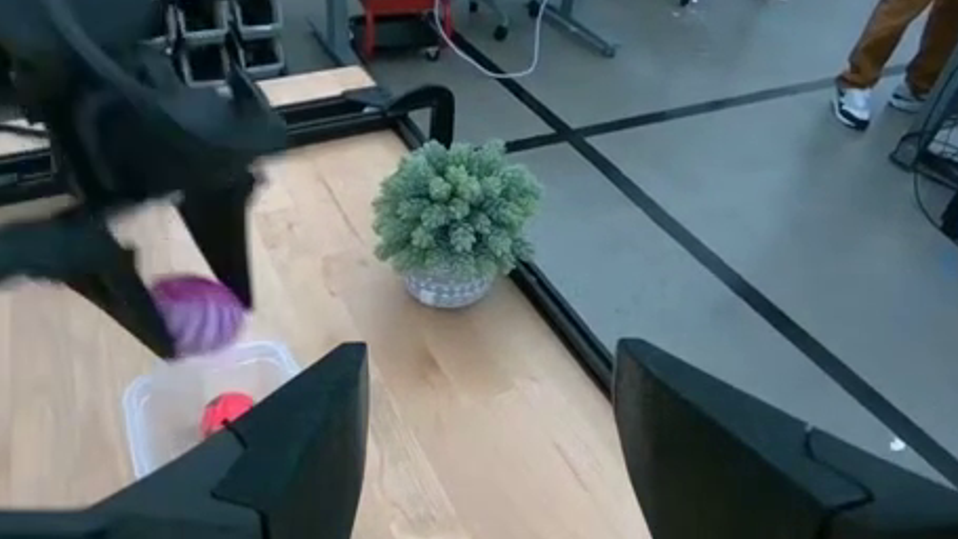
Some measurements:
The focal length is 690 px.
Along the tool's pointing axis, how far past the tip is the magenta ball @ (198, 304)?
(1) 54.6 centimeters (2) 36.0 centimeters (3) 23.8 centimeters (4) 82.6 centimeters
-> 3
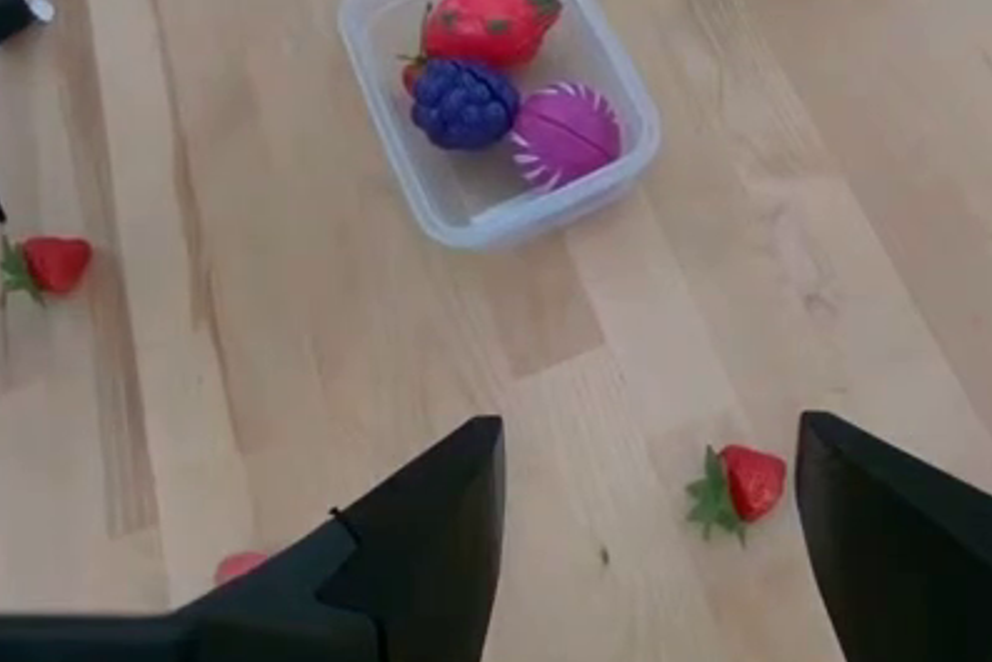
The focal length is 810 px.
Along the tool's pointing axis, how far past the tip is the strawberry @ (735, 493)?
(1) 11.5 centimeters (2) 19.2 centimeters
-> 2
